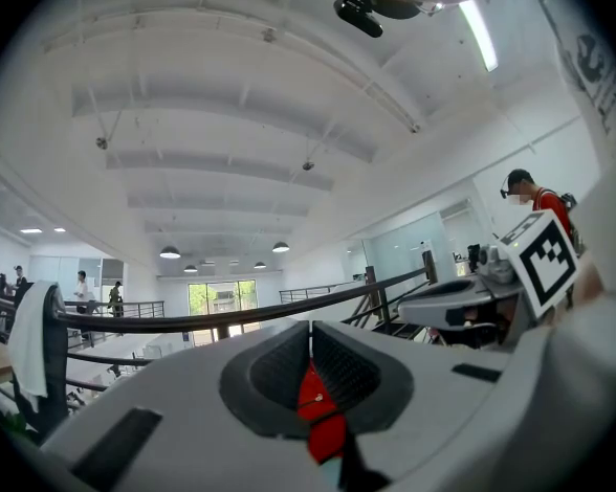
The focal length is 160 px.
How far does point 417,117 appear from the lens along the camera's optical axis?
1.977 meters

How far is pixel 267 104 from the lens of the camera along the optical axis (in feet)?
6.279

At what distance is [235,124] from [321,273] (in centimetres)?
480.8

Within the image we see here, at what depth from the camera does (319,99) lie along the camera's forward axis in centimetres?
194.1

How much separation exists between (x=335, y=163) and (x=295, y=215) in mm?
2299

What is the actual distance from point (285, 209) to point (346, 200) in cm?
209.8

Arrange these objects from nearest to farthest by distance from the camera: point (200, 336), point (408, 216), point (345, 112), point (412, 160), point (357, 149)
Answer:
1. point (345, 112)
2. point (412, 160)
3. point (357, 149)
4. point (408, 216)
5. point (200, 336)

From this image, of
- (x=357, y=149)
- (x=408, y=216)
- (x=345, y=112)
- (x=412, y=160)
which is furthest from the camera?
(x=408, y=216)

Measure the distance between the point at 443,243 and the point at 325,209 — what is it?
3676 mm

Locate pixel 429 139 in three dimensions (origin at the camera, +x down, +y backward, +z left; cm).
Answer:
(-196.6, -216.1, -225.0)

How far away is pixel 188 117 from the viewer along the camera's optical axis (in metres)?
1.772

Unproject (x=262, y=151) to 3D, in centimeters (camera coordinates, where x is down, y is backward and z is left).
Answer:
(-197.7, -292.8, 95.2)

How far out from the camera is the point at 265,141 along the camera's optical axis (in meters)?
2.705

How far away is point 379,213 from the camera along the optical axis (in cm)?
333.1

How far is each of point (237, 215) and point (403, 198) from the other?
15.571ft

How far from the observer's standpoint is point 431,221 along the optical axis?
12.901ft

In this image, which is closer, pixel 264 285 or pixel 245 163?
pixel 245 163

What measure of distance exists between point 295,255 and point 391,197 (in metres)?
4.414

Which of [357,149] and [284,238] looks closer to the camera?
[357,149]

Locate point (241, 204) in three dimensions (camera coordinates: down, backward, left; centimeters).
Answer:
(-126.9, -456.3, 204.7)

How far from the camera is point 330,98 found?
1.930 m

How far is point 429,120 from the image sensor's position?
6.615ft

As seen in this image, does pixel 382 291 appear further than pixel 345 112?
No
